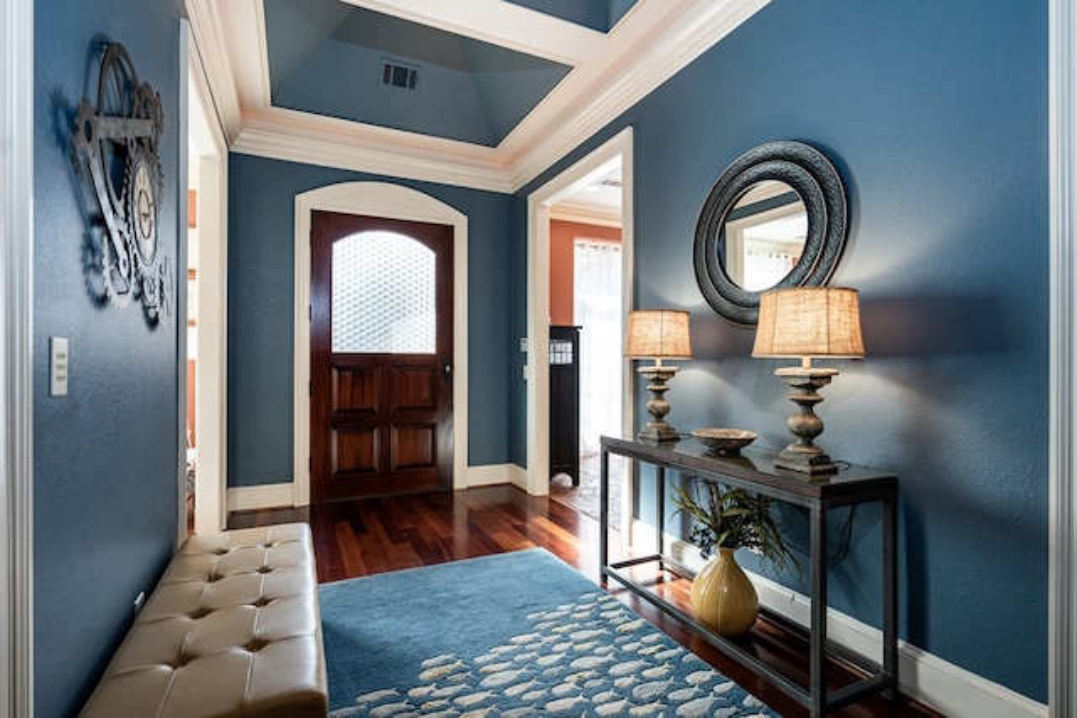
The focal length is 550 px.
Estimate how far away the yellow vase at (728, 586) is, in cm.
206.2
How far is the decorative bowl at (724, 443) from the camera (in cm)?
207.6
